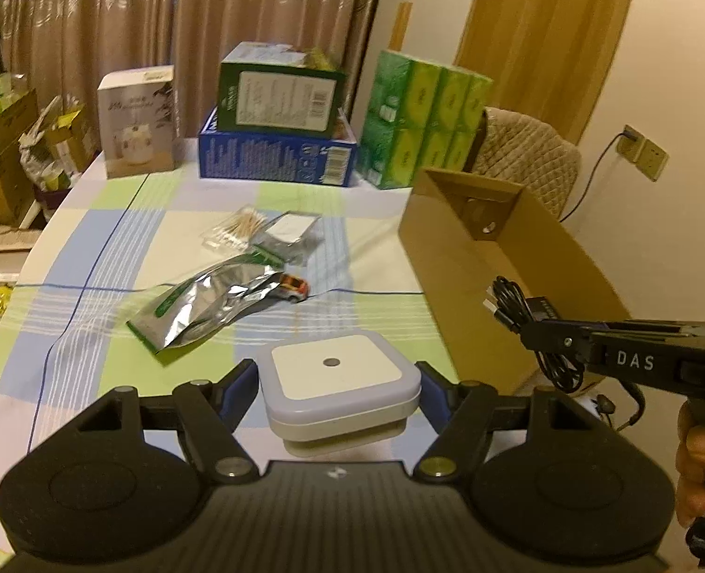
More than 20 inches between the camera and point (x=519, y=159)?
Yes
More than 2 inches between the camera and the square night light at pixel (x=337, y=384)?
Yes
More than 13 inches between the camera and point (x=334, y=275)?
Yes
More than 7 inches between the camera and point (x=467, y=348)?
Yes
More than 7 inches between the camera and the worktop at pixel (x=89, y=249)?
Yes
